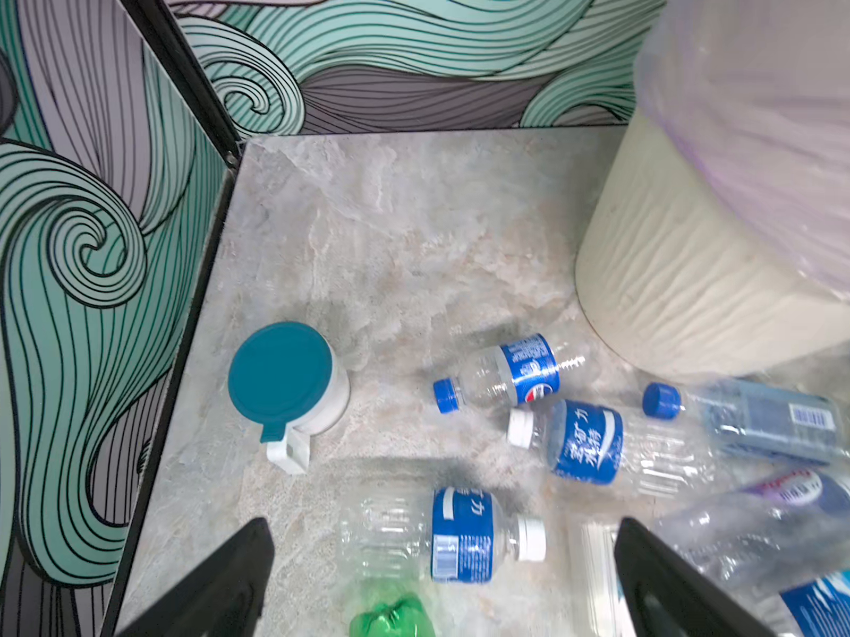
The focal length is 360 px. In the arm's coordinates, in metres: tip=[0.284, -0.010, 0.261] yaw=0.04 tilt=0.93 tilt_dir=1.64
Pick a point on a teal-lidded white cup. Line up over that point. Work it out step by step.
Teal-lidded white cup: pixel (289, 386)
Spot straight below the gripper: (447, 523)
Error right in the image ~ -0.129 m
Error up in the image ~ 0.094 m
Image right, in the arm's axes = (cos(yaw), sin(yaw)) = (cos(0.04), sin(0.04)) = (0.999, 0.040)
Image up, in the arm's axes = (-sin(yaw), cos(yaw)) = (-0.040, 0.999)
Move = error right * image right + error up * image up = -0.129 * (0.999, 0.040) + 0.094 * (-0.040, 0.999) = (-0.133, 0.089) m
New position = tip + move = (0.284, -0.010) + (-0.133, 0.089) = (0.151, 0.079) m
Length of the move = sqrt((-0.133)**2 + 0.089**2) = 0.160 m
Lined up before the move (within 0.02 m)? 0.160 >= 0.02, so no
